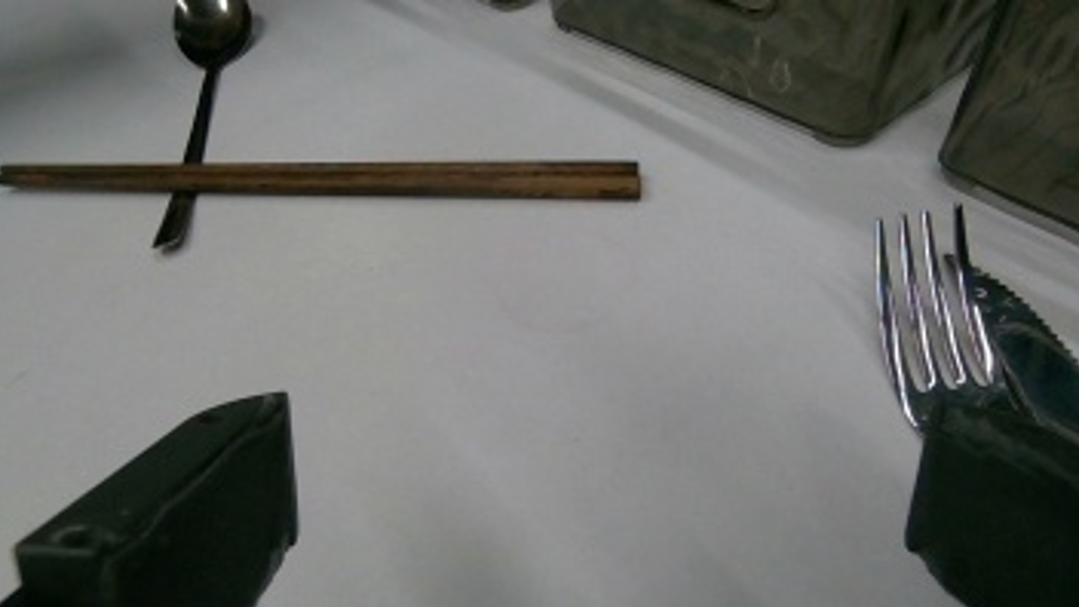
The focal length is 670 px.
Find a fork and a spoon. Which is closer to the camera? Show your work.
Fork: pixel (936, 347), depth ≈ 15.4 cm
Spoon: pixel (209, 47), depth ≈ 30.6 cm
Comparison: 15.4 < 30.6
Closer to the camera: fork
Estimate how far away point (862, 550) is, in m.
0.129
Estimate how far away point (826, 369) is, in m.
0.156
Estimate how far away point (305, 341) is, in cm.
18.7
